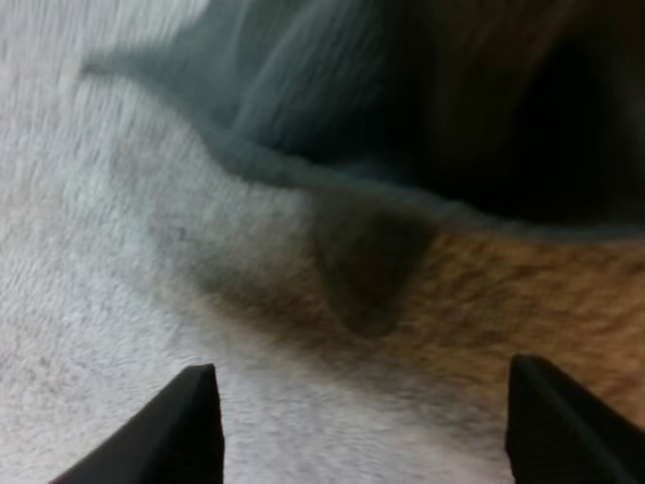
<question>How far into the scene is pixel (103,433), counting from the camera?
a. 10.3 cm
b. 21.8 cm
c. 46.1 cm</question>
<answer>b.</answer>
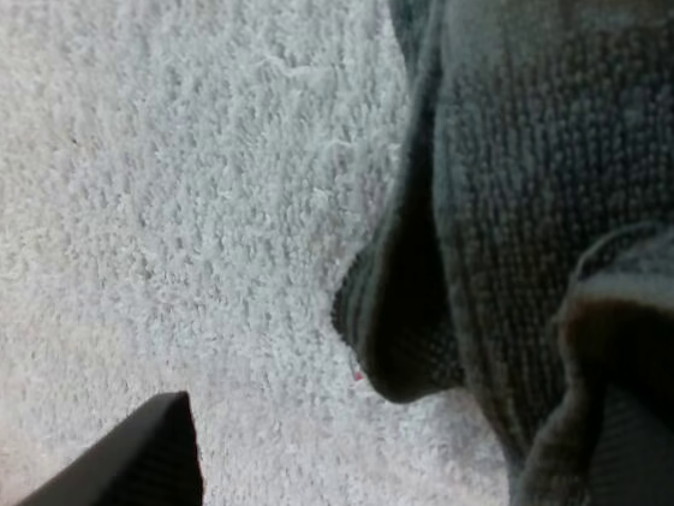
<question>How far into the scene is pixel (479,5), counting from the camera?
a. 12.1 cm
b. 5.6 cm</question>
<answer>a.</answer>
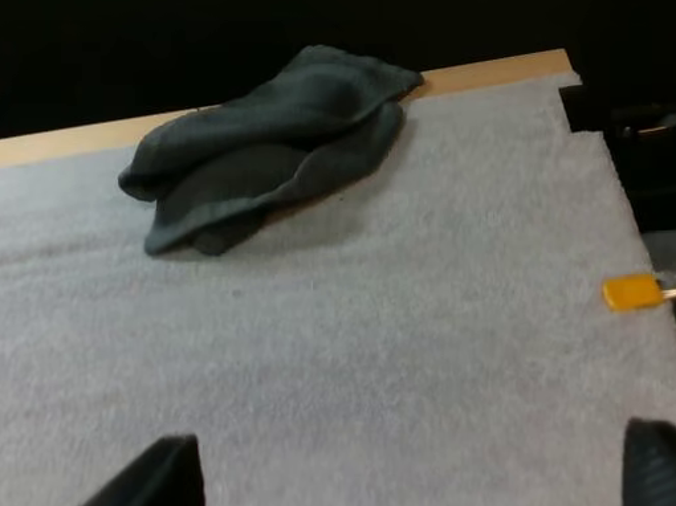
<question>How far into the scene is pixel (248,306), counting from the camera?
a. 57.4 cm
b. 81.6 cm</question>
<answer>a.</answer>
